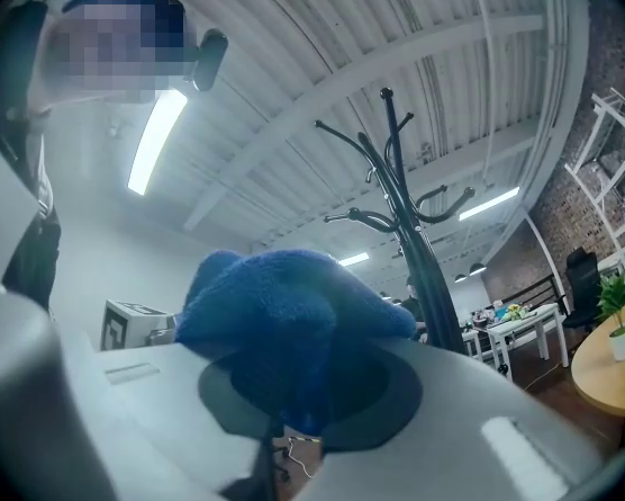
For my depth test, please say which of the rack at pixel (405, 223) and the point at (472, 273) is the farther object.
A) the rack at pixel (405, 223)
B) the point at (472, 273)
B)
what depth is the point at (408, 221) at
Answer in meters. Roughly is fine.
0.3m
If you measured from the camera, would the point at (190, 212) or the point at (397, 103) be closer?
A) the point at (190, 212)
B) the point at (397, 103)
B)
